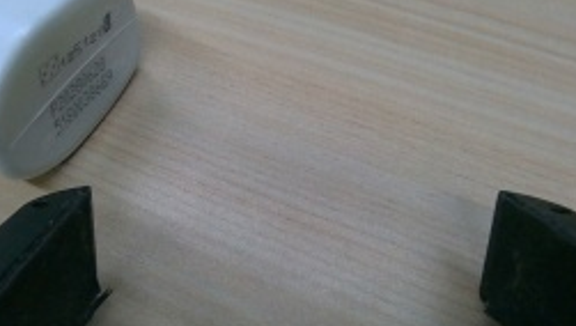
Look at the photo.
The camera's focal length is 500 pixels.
Q: How far is pixel (205,175) from me, looking through this camera?
a: 62 millimetres
b: 215 millimetres
c: 115 millimetres
A: c
Q: 81 millimetres: is pixel (349,42) farther than that from the camera?
a: No
b: Yes
A: b
Q: does the camera sit more than 83 millimetres from pixel (366,145)
a: Yes
b: No
A: a
Q: Distance from camera to pixel (26,237): does it exceed 30 millimetres?
a: Yes
b: No
A: a
Q: I want to know how far pixel (499,221) is from the camera.
a: 51 millimetres
b: 18 millimetres
c: 30 millimetres
d: 87 millimetres
A: d
Q: How far is pixel (14,274) from me, looking through this camera?
a: 42 millimetres
b: 59 millimetres
A: b
